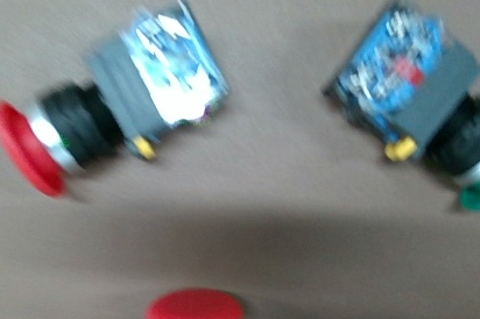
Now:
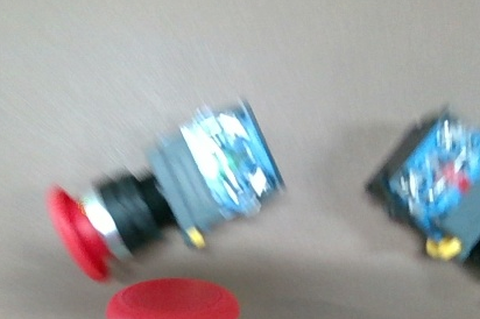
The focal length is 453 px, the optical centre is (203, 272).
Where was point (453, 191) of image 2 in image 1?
[406, 85]
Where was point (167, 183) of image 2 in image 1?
[108, 90]
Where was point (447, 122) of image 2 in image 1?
[398, 11]
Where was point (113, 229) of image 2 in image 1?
[59, 142]
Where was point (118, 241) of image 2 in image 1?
[65, 154]
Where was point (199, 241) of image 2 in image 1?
[148, 151]
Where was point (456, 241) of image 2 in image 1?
[410, 140]
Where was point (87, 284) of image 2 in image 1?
[47, 205]
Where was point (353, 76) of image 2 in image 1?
out of view
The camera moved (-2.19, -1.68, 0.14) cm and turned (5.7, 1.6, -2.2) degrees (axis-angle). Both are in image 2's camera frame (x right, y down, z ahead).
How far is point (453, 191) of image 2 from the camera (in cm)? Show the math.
Match in image 1: (406, 85)
Lens distortion: small
Without the rotation = (406, 85) rotated by (-5.7, -1.6, 2.2) degrees = (390, 145)
Parallax in x = 390 − 453 = -63 px
Pixels from centre = 390 − 203 = 187 px
Depth = (focal length × move right − pixels from centre × move ahead) ÷ parallax = (453 × (-2.19) − 187 × 0.14) ÷ (-63) = (-992.07 − 26.18) ÷ (-63) = -1018.25 ÷ (-63) = 16.2 cm
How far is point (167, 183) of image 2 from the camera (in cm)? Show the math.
Match in image 1: (108, 90)
Lens distortion: small
Without the rotation = (108, 90) rotated by (-5.7, -1.6, 2.2) degrees = (104, 136)
Parallax in x = 104 − 167 = -63 px
Pixels from centre = 104 − 203 = -99 px
Depth = (focal length × move right − pixels from centre × move ahead) ÷ parallax = (453 × (-2.19) − (-99) × 0.14) ÷ (-63) = (-992.07 − (-13.86)) ÷ (-63) = -978.21 ÷ (-63) = 15.5 cm
